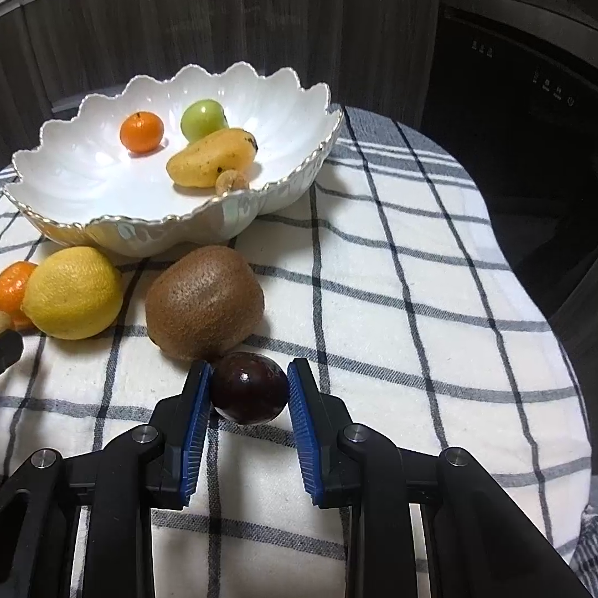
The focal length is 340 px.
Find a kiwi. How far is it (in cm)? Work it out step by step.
Position in the image: (204, 304)
Opposite edges: (151, 340), (252, 272)
Size in the image = √((252 - 151)² + (340 - 272)²) = 122 px
Real size ≈ 6.1 cm
Distance = focal length × real size / size in the image = 340 × 6.1 / 122 = 17.0 cm
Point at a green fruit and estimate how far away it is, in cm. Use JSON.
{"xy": [204, 116], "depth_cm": 29.2}
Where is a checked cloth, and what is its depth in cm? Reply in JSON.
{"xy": [386, 276], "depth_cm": 21.4}
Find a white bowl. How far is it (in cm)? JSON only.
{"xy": [81, 186], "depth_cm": 29.4}
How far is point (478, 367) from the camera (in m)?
0.16
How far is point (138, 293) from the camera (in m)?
0.22
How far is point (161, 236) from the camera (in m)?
0.19
